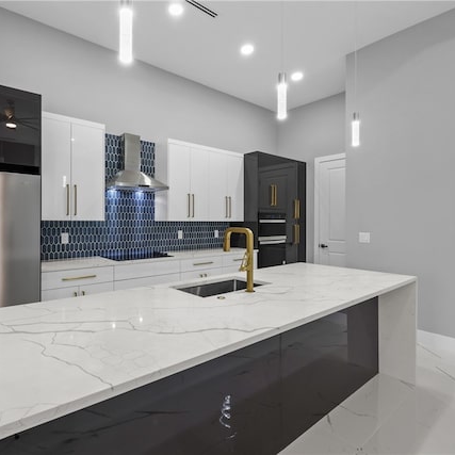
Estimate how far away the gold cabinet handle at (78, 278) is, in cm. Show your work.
Endpoints: (61, 280), (96, 276)
Real size ≈ 31.9 cm
Size in the image = √((96 − 61)² + (280 − 276)²) = 35 px
Focal length ≈ 310 px
Depth = focal length × real size / size in the image = 310 × 31.9 / 35 = 282.5 cm
